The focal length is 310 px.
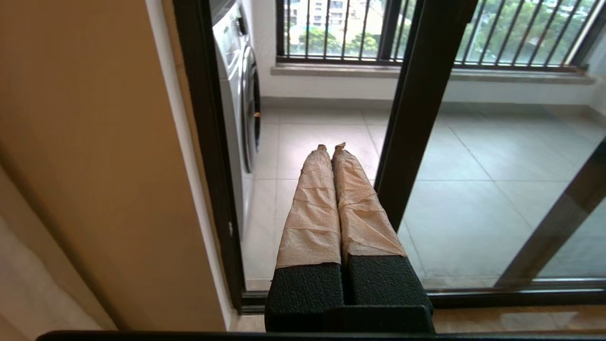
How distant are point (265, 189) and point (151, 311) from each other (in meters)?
0.909

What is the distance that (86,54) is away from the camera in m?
0.469

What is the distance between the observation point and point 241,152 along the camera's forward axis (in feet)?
3.827

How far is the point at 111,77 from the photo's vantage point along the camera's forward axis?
0.490 m

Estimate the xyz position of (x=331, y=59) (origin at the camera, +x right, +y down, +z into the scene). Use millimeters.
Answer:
(223, -939, 2551)

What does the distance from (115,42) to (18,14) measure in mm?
130

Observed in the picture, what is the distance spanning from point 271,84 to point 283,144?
66.8 cm

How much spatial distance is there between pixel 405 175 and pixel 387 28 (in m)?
2.130

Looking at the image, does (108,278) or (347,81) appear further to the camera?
(347,81)

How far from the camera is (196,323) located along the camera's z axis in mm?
1007

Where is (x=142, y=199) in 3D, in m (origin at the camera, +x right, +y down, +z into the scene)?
(-0.347, 0.056, 0.663)

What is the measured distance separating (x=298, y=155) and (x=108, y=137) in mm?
1504

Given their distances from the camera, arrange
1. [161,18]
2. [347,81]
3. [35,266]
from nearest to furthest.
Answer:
[161,18]
[35,266]
[347,81]

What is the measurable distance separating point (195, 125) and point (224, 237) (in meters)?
0.364

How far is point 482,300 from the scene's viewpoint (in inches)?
45.94

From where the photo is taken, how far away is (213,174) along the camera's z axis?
0.724m

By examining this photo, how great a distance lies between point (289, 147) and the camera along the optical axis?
2.131 meters

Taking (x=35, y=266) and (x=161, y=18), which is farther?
(x=35, y=266)

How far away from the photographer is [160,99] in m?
0.511

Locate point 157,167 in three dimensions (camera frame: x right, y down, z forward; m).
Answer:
(-0.286, -0.012, 0.603)

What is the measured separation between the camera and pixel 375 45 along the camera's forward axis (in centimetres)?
253.4

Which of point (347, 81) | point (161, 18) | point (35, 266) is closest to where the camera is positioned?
point (161, 18)

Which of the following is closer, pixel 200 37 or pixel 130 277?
pixel 200 37
